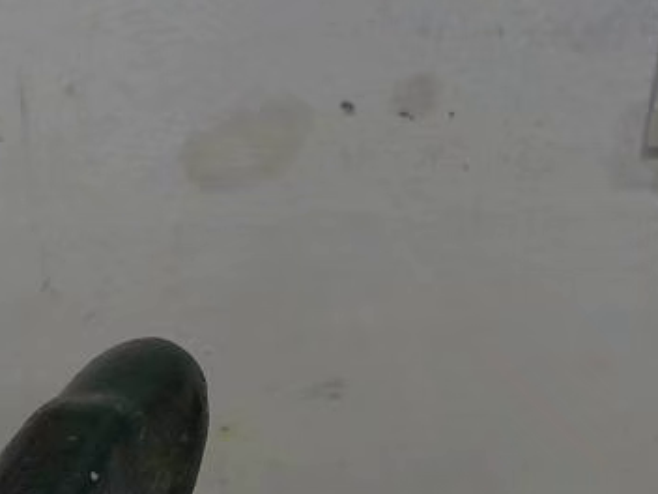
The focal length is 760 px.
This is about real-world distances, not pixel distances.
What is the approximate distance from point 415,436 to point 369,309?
103mm

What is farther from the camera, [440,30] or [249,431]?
[249,431]

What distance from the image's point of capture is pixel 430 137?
477 mm

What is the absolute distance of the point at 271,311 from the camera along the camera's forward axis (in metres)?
0.505

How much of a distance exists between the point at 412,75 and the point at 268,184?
10.9 cm

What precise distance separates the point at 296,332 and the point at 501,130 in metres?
0.186

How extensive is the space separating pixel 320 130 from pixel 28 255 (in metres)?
0.199

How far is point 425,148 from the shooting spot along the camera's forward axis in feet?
1.570

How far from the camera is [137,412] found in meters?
0.080

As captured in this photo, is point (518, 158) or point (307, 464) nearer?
point (518, 158)

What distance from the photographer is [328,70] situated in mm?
465

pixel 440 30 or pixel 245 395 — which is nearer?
pixel 440 30

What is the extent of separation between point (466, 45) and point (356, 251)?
142mm

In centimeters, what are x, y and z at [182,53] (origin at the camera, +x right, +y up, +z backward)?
(-8.4, 11.1, -46.2)

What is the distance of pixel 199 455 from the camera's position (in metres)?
0.103

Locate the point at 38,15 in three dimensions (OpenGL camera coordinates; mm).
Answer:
(-163, 129, -456)

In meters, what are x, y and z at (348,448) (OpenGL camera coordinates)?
(0.014, -0.143, -0.533)

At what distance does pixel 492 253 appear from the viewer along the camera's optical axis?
497 millimetres

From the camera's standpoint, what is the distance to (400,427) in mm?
529

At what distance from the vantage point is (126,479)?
0.075m

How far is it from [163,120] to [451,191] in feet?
0.593
